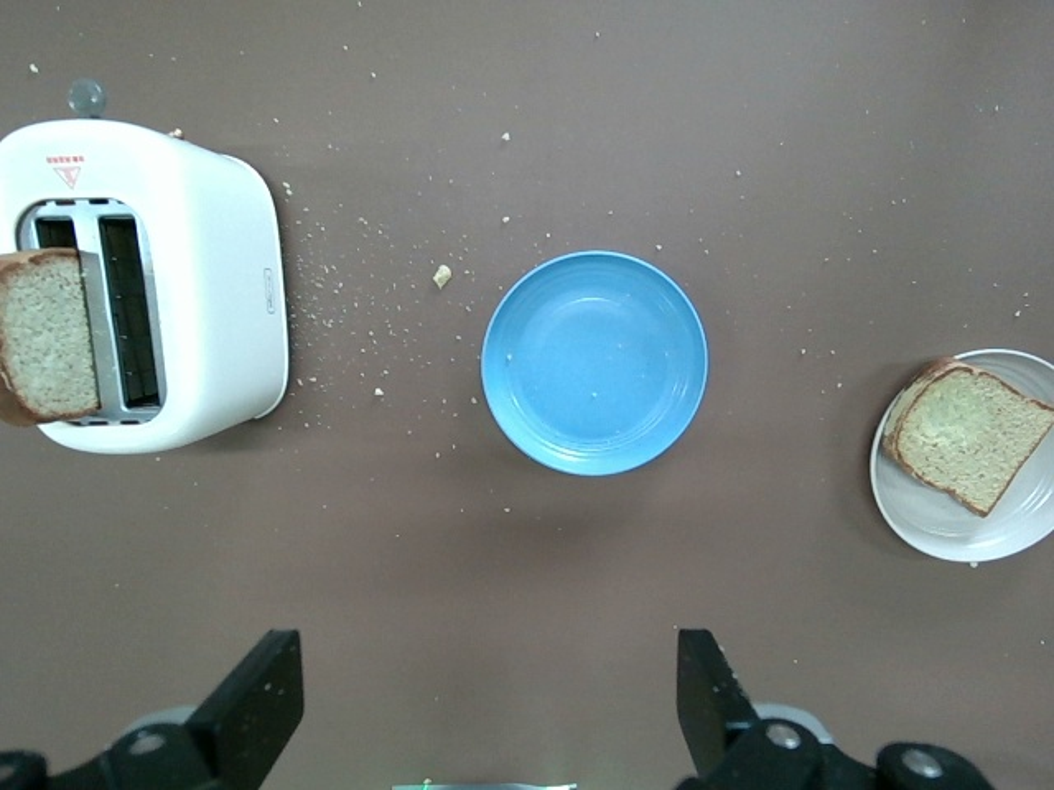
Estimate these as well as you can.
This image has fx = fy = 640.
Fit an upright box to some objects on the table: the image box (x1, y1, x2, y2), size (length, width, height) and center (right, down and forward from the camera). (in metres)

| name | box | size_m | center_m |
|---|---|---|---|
| blue plate | [481, 252, 708, 476] | [0.193, 0.192, 0.020] | [0.060, -0.027, 0.573] |

